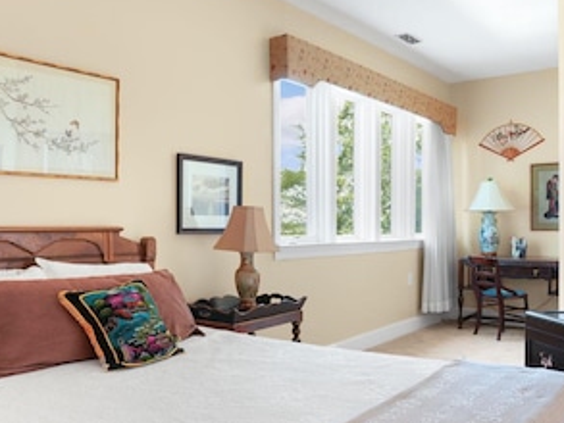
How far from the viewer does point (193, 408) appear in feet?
5.15

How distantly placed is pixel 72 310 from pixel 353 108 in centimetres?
365

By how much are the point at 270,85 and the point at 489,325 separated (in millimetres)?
3836

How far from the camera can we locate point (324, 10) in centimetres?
444

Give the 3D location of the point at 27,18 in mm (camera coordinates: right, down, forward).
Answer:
(-1164, -882, 2552)

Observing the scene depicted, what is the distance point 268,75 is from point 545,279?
3848mm

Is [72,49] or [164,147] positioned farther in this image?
[164,147]

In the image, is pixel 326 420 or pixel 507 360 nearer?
pixel 326 420

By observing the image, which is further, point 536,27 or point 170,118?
point 536,27

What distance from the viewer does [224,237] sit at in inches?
128

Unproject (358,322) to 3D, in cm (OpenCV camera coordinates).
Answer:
(64, 95, 499)

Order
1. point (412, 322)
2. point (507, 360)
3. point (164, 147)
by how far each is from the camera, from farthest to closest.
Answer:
point (412, 322) > point (507, 360) > point (164, 147)

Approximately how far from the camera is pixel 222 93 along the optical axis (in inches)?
144

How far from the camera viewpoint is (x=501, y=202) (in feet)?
20.6

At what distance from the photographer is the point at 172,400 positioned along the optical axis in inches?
64.3

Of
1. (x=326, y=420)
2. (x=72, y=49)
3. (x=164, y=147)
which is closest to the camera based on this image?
(x=326, y=420)

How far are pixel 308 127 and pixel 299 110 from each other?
154mm

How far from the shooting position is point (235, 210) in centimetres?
326

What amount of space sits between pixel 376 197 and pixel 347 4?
1.77 meters

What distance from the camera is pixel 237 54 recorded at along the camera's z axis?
12.4 feet

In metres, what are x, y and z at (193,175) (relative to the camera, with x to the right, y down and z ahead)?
(-0.54, -0.21, 3.40)

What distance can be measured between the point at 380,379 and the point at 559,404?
1.65 feet

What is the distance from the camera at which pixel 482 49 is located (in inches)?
221
